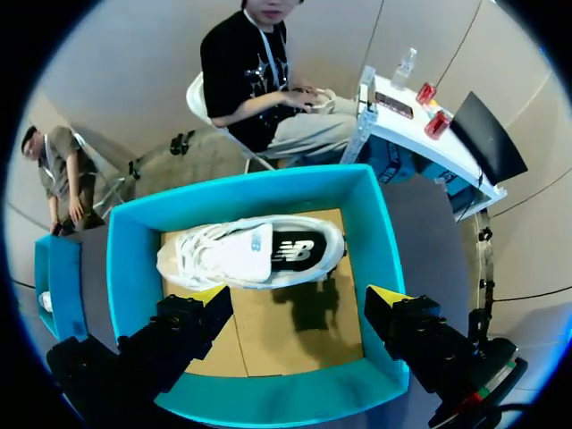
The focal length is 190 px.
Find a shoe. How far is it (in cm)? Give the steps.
Location: (269, 252)
Endpoints: (249, 219), (252, 288)
Size in pixels = √((252 − 249)² + (288 − 219)²) = 69 px
Actual size ≈ 7.9 cm
Distance from the camera = focal length × actual size ÷ size in pixels = 190 × 7.9 ÷ 69 = 21.8 cm
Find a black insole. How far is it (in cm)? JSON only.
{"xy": [297, 249], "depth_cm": 26.8}
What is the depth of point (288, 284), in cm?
21.5
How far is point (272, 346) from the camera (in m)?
0.261
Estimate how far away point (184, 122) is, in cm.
111.0
